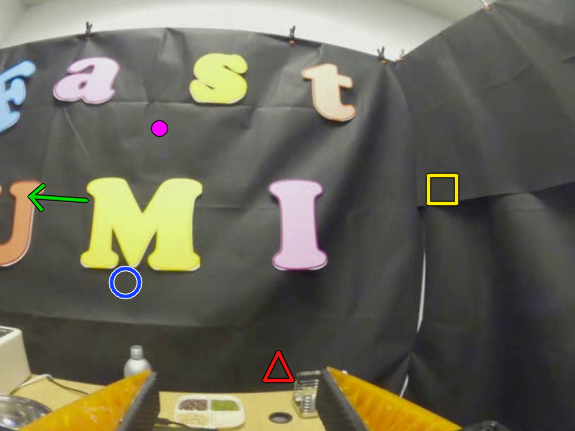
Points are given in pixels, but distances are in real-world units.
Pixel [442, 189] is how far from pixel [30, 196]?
They're about 132.2 centimeters apart.
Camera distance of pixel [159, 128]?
Close to 94.5 centimeters.
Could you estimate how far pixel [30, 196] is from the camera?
I'd say 75.1 centimeters.
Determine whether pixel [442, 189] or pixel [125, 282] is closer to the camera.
Pretty sure it's pixel [125, 282].
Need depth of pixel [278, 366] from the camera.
It's about 86.4 centimeters away.
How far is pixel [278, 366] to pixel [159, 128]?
Looks like 94.6 centimeters.
